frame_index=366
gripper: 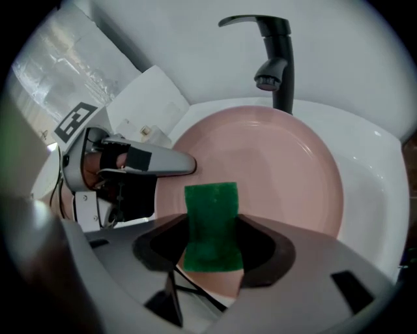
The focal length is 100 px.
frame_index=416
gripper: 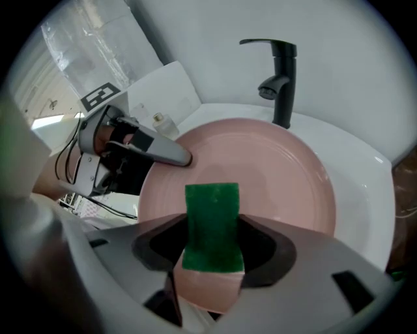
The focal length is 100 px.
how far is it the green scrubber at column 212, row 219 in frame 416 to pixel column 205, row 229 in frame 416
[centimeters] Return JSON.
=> {"result_cm": 1.3}
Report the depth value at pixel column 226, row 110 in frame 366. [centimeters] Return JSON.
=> {"result_cm": 14.0}
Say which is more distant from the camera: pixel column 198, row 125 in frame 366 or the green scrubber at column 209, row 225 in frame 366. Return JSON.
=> {"result": "pixel column 198, row 125 in frame 366"}
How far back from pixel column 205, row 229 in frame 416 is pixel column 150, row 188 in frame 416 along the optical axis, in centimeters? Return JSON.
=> {"result_cm": 2.8}
